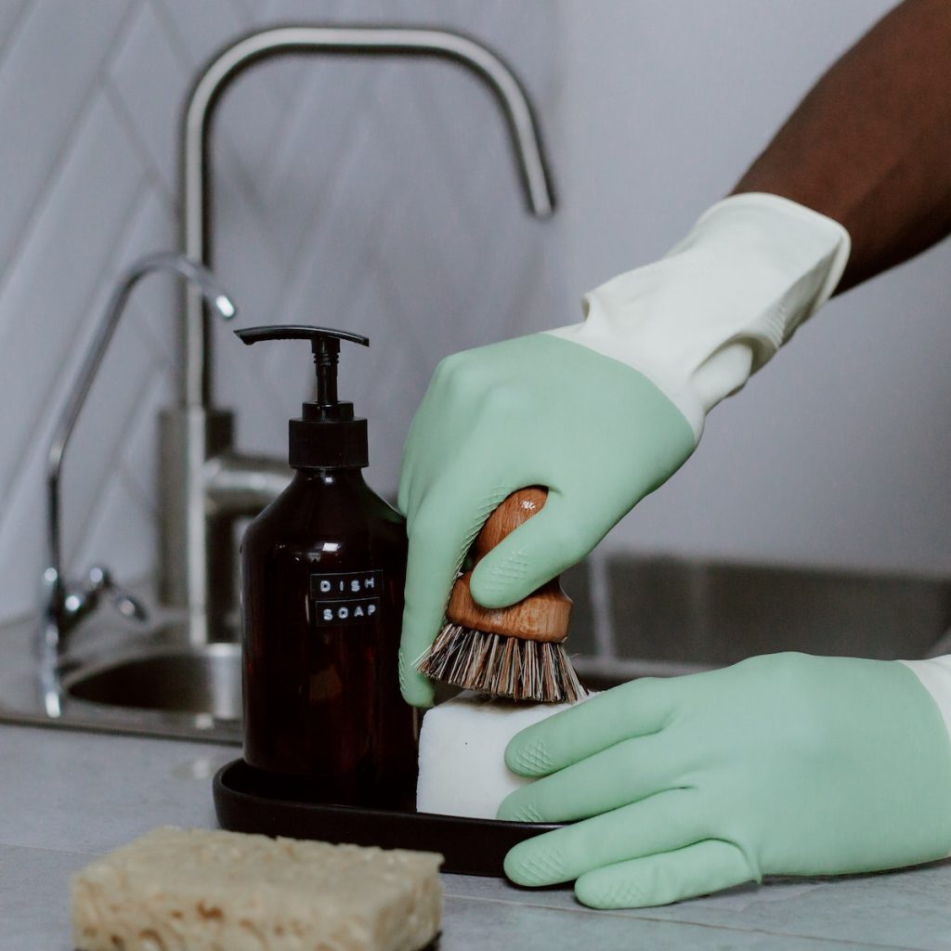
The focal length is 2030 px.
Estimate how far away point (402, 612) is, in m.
0.868
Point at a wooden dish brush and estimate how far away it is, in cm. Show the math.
Position in the image: (510, 631)
Opposite edges: (506, 696), (514, 491)
Size in pixels = sqrt((514 - 506)**2 + (696 - 491)**2) = 205 px
Physical size ~ 8.3 cm
Depth = focal length * physical size / size in pixels = 2030 * 8.3 / 205 = 82.2 cm
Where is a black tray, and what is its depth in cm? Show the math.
Position in the image: (368, 826)
Opposite edges: (216, 800), (559, 826)
Size in pixels = sqrt((559 - 216)**2 + (826 - 800)**2) = 344 px
Physical size ~ 13.7 cm
Depth = focal length * physical size / size in pixels = 2030 * 13.7 / 344 = 80.8 cm
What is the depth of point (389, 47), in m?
1.205
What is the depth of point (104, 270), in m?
1.295
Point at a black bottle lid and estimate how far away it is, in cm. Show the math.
Position in the image: (324, 413)
Opposite edges: (295, 324), (340, 467)
Size in pixels = sqrt((340 - 295)**2 + (467 - 324)**2) = 150 px
Physical size ~ 6.2 cm
Depth = focal length * physical size / size in pixels = 2030 * 6.2 / 150 = 83.9 cm
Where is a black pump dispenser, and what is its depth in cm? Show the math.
Position in the image: (325, 616)
Opposite edges: (314, 330), (332, 801)
Size in pixels = sqrt((332 - 314)**2 + (801 - 330)**2) = 471 px
Physical size ~ 19.6 cm
Depth = focal length * physical size / size in pixels = 2030 * 19.6 / 471 = 84.5 cm
